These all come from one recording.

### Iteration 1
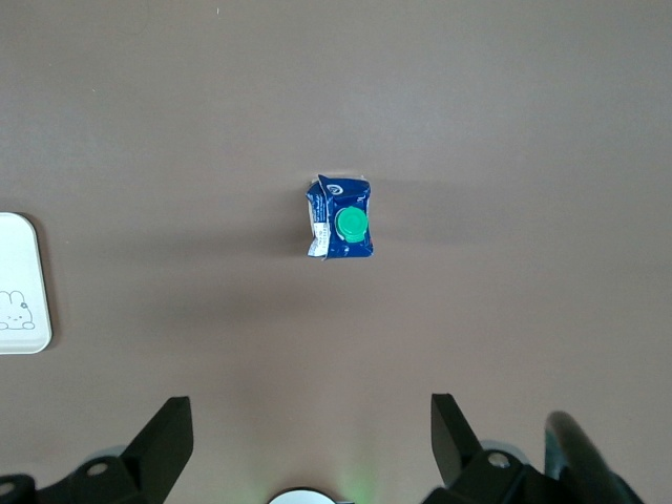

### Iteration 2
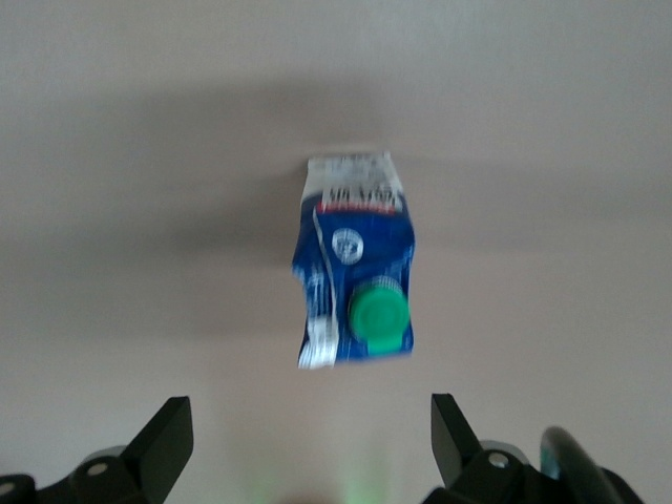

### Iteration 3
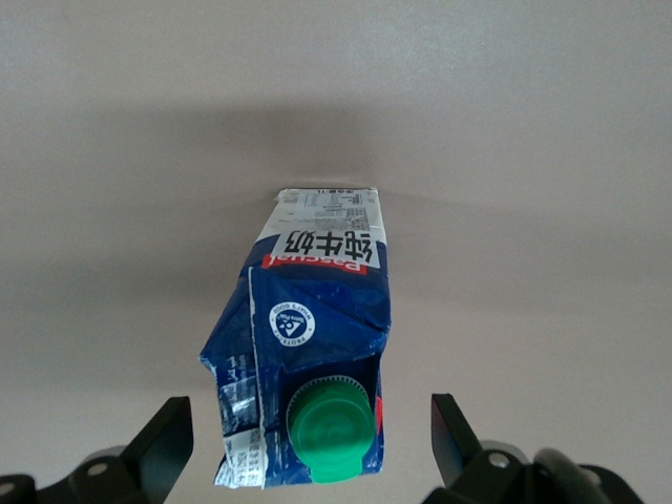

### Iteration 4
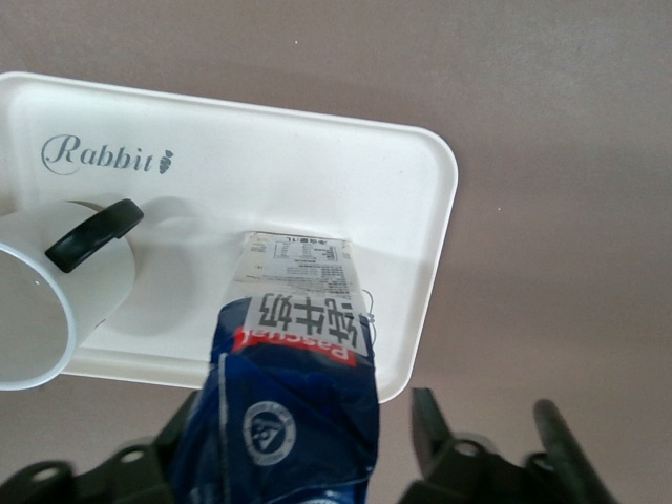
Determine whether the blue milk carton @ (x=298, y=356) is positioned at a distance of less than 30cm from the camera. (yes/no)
yes
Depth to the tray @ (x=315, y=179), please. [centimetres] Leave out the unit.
27.5
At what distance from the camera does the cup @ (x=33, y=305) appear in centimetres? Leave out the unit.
27.9
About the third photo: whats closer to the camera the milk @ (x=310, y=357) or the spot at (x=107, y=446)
milk @ (x=310, y=357)
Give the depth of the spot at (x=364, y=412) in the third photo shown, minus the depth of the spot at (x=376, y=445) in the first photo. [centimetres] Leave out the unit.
-53.6
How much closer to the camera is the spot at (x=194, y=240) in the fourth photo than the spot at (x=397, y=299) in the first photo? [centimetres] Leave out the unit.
33.4
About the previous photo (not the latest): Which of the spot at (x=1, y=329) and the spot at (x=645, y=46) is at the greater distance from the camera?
spot at (x=1, y=329)
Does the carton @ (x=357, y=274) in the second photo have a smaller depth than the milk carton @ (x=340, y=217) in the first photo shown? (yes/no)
yes
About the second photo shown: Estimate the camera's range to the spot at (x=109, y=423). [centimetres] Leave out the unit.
52.5
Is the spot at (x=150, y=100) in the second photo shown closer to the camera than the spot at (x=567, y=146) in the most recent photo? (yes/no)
no
